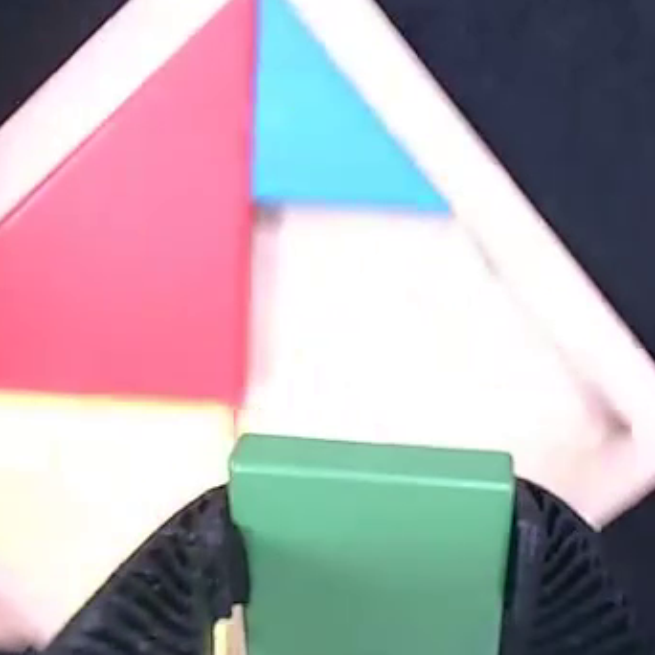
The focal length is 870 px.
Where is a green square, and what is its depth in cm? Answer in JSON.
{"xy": [370, 573], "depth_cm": 12.3}
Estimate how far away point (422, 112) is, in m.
0.150
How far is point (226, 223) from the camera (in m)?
0.153
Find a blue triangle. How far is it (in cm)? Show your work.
Position in the image: (322, 133)
Edges: (253, 175), (358, 92)
Size in pixels = sqrt((358 - 253)**2 + (175 - 92)**2) = 134 px
Real size ~ 2.3 cm
Depth = focal length * real size / size in pixels = 870 * 2.3 / 134 = 14.9 cm
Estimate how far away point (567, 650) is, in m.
0.096
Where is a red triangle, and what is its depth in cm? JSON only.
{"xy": [121, 257], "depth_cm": 15.4}
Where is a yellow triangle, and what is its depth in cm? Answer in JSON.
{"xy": [25, 487], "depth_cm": 16.3}
